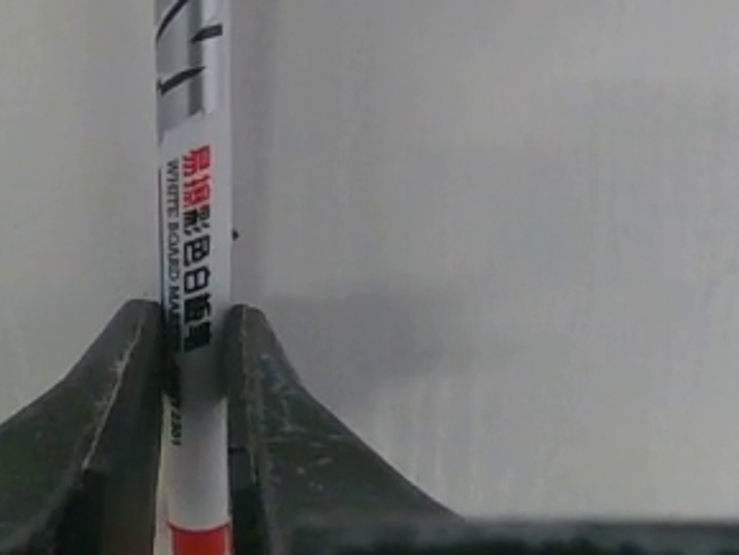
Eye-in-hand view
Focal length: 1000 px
Q: Report the depth value at the point at (42, 90). Answer in cm. Tell me briefly.
A: It's 14.1 centimeters away.
Q: Who's closer to the camera, the point at (136, 113) or the point at (423, 500)? Tell me briefly.
A: The point at (423, 500).
Q: Tell me how far into the scene the point at (732, 415) sits, measured from the camera. Answer in cm. Tell me briefly.
A: It's roughly 19.0 centimeters from the lens.
Q: quick check: the point at (42, 234) or the point at (650, 106) closer to cam? Tell me briefly.
A: The closer one is the point at (42, 234).
Q: What is the distance between the camera and the point at (65, 354) in cm? Tell me briefly.
A: Depth: 15.2 centimeters.
